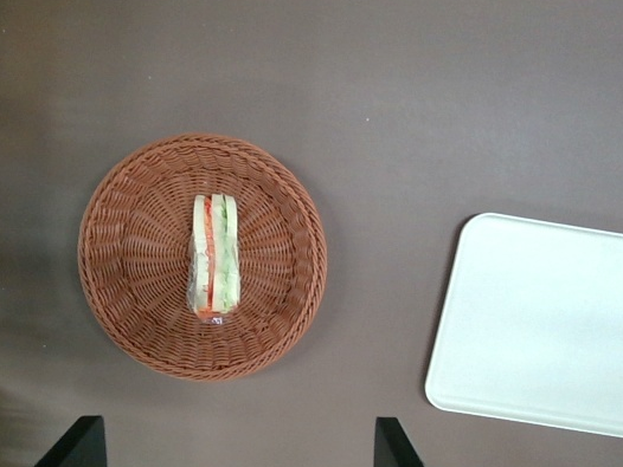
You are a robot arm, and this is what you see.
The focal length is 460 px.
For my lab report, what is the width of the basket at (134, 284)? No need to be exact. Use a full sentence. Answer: The width of the basket at (134, 284) is 29 cm.
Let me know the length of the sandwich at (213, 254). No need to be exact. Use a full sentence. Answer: The longest side of the sandwich at (213, 254) is approximately 15 cm.
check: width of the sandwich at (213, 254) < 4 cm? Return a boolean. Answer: false
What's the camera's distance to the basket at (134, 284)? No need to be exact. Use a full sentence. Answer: The z-distance from the camera to the basket at (134, 284) is 59 cm.
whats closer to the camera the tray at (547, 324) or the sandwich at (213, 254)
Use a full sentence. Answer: In the depth comparison of the tray at (547, 324) and the sandwich at (213, 254), the closer one is the sandwich.
